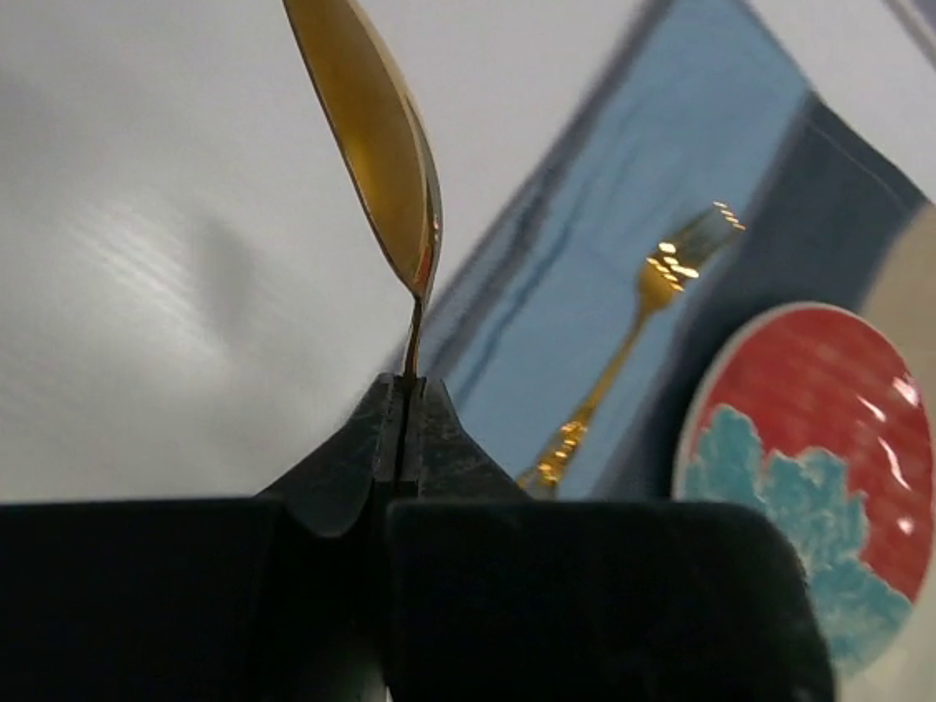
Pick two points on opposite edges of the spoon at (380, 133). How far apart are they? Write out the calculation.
Physical span ≈ 1.6 cm
Edges: (339, 147), (421, 121)
Span in pixels = √((421 - 339)² + (147 - 121)²) = 86 px
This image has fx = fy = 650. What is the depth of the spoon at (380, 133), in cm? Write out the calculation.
Depth = focal length × physical span / span in pixels = 650 × 1.6 / 86 = 12.1 cm
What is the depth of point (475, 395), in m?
0.30
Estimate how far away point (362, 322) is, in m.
0.29
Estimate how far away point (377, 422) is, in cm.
11.0
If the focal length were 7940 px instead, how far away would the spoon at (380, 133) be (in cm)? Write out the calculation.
Depth = focal length × physical span / span in pixels = 7940 × 1.6 / 86 = 147.7 cm
